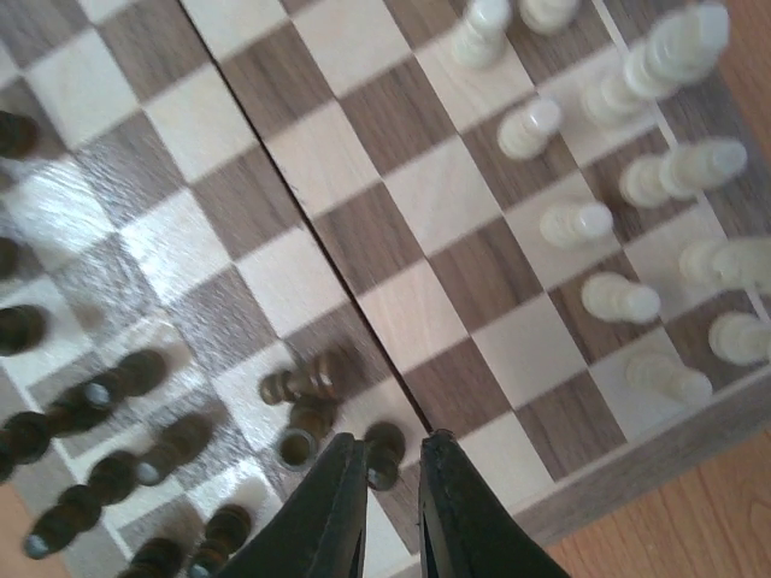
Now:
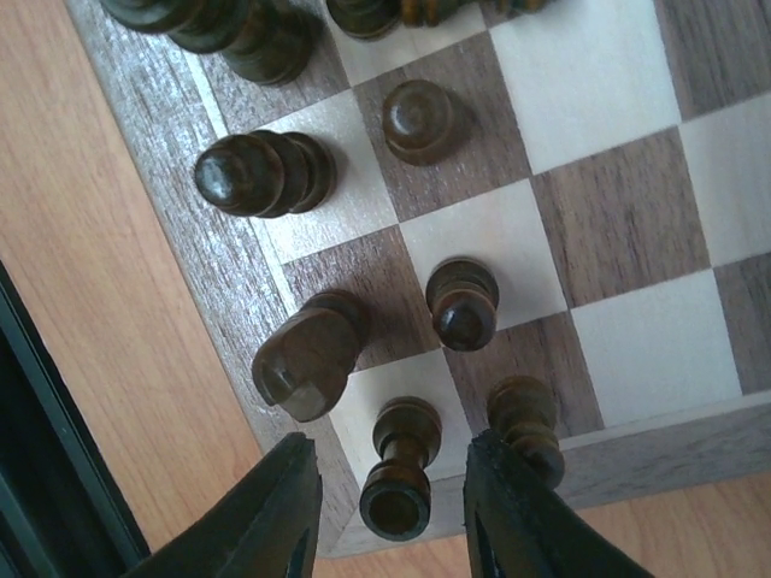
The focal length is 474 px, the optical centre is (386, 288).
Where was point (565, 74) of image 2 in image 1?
[257, 397]
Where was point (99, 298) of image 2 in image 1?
out of view
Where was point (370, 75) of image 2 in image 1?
[150, 412]
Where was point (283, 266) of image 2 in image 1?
[119, 530]
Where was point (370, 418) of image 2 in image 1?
out of view
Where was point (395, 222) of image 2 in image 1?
[182, 491]
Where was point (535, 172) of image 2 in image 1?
[255, 451]
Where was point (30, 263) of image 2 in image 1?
out of view
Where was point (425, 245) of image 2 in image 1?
[203, 501]
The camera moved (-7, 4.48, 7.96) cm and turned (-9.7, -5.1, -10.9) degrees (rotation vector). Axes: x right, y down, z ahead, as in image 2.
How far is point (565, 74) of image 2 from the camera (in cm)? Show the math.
Same point in image 1: (257, 397)
Lens distortion: small
With the camera's turn undone = (257, 397) rotated by (9.7, 5.1, 10.9) degrees = (293, 293)
Disparity in x = 293 - 565 = -272 px
Pixels from centre = 293 - 386 = -93 px
Depth = (focal length × move right - pixels from centre × move ahead) / disparity = (474 × (-7) - (-93) × 7.96) / (-272) = (-3318 - (-740.28)) / (-272) = -2577.72 / (-272) = 9.5 cm
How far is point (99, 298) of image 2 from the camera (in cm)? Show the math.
Same point in image 1: out of view, so can't triangulate
Depth by eye ≈ 14.8 cm
